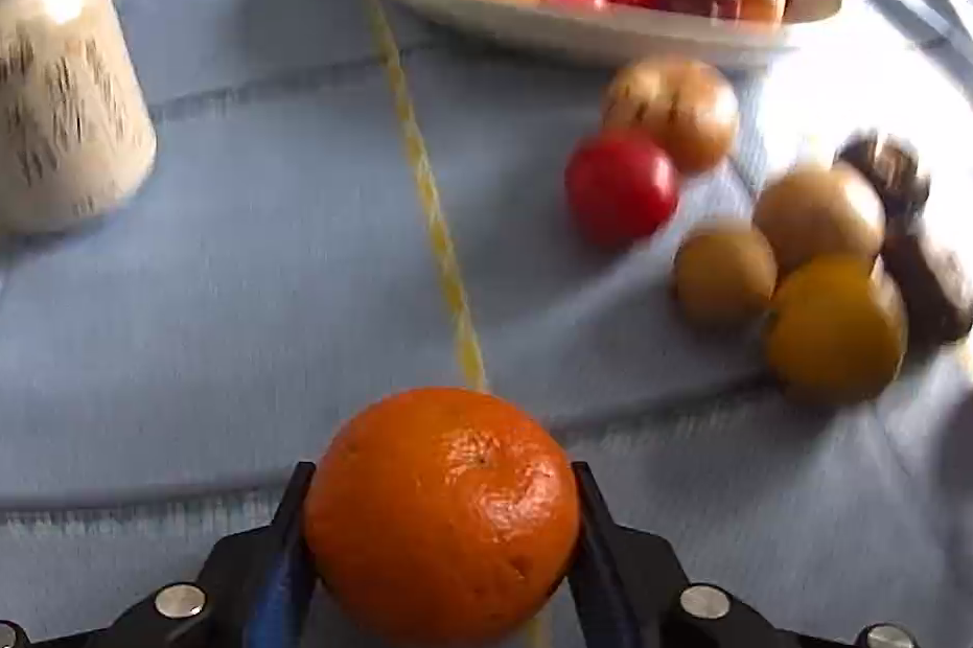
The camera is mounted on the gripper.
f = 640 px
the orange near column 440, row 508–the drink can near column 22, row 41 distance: 159 mm
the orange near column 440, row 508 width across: 41 mm
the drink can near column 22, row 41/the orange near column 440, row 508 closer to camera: The orange
